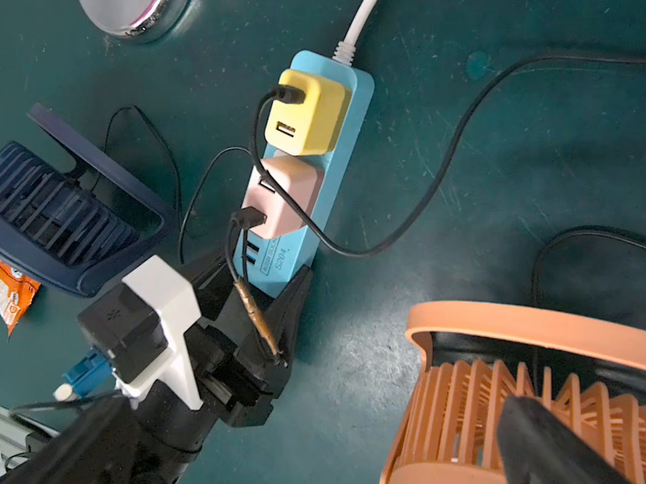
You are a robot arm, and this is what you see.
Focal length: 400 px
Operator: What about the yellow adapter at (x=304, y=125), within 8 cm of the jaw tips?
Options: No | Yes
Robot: No
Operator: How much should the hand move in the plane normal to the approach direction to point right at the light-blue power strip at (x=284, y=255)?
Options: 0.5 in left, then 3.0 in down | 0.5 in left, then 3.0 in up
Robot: 0.5 in left, then 3.0 in down
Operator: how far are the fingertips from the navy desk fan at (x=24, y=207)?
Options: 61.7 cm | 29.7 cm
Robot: 29.7 cm
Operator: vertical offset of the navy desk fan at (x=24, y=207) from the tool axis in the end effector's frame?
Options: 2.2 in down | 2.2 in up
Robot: 2.2 in down
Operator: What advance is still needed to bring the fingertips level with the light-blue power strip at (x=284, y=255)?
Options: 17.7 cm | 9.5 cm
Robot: 17.7 cm
